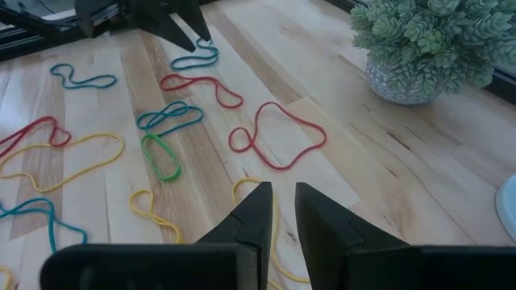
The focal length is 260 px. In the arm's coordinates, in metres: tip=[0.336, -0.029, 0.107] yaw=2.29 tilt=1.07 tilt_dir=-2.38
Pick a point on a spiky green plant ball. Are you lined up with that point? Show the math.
Spiky green plant ball: at (443, 39)
Spot straight below the gripper: (284, 274)
Offset right in the picture ≈ 0.142 m
Offset up in the picture ≈ 0.153 m
Picture right, in the arm's axes = (cos(yaw), sin(yaw)) = (cos(2.29), sin(2.29)) = (-0.659, 0.752)
Picture up, in the arm's axes = (-sin(yaw), cos(yaw)) = (-0.752, -0.659)
Move = offset right * picture right + offset up * picture up = 0.142 * (-0.659, 0.752) + 0.153 * (-0.752, -0.659) = (-0.209, 0.006) m
New position = tip + move = (0.336, -0.029) + (-0.209, 0.006) = (0.127, -0.023) m
Length of the move = sqrt((-0.209)^2 + 0.006^2) = 0.209 m
Lined up (within 0.02 m)? 0.209 >= 0.02, so no
